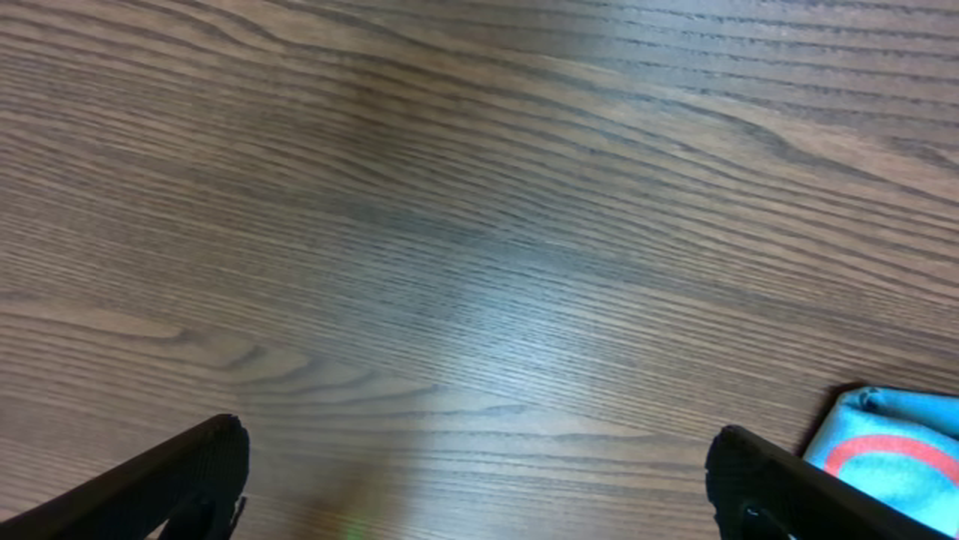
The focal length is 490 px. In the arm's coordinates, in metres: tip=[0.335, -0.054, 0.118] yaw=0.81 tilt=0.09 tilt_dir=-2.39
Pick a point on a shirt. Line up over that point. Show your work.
Shirt: at (898, 440)
Spot straight below the gripper: (504, 221)
Gap right in the image ≈ 0.192 m
Gap up in the image ≈ -0.102 m
Image right, in the arm's axes = (cos(yaw), sin(yaw)) = (cos(0.81), sin(0.81)) = (0.689, 0.724)
Image up, in the arm's axes = (-sin(yaw), cos(yaw)) = (-0.724, 0.689)
Move = gap right · image right + gap up · image up = 0.192 · (0.689, 0.724) + (-0.102) · (-0.724, 0.689) = (0.206, 0.069) m
New position = tip + move = (0.335, -0.054) + (0.206, 0.069) = (0.541, 0.015) m
Length of the move = √(0.206² + 0.069²) = 0.217 m
Lined up before moving (within 0.02 m)? 0.217 ≥ 0.02, so no
